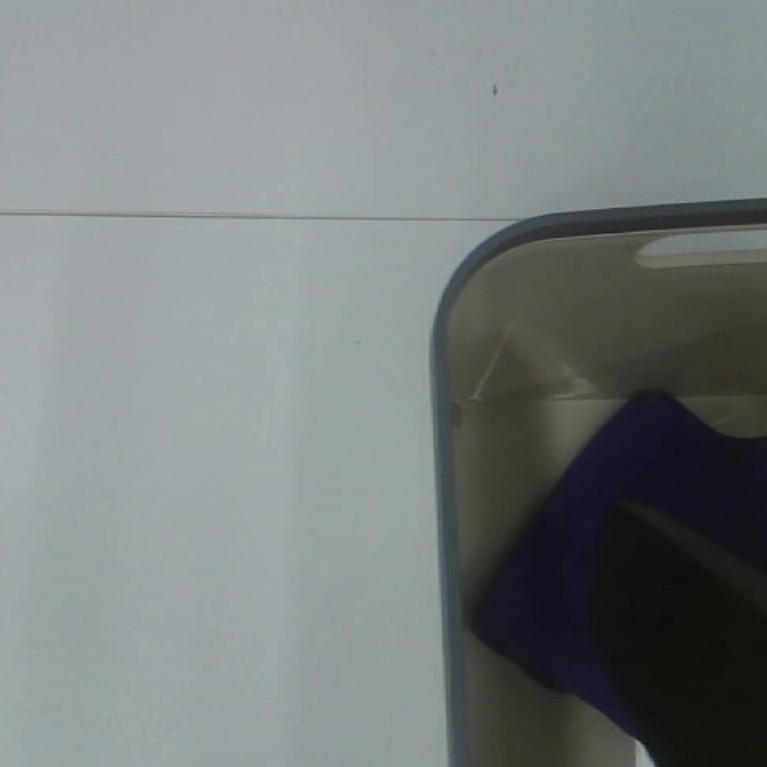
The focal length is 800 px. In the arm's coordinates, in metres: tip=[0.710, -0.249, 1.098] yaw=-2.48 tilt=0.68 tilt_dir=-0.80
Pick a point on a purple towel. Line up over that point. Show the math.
Purple towel: at (558, 560)
Going straight down, the gripper lands at: (333, 601)
Gap right in the picture ≈ 0.119 m
Gap up in the picture ≈ 0.020 m
Picture right, in the arm's axes = (cos(yaw), sin(yaw)) = (cos(-2.48), sin(-2.48)) = (-0.789, -0.614)
Picture up, in the arm's axes = (-sin(yaw), cos(yaw)) = (0.614, -0.789)
Move = gap right × picture right + gap up × picture up = 0.119 × (-0.789, -0.614) + 0.020 × (0.614, -0.789) = (-0.082, -0.089) m
Target = tip + move = (0.710, -0.249) + (-0.082, -0.089) = (0.628, -0.338) m
Distance to move = √((-0.082)² + (-0.089)²) = 0.121 m
Lined up to begin with (within 0.02 m)? 0.121 ≥ 0.02, so no
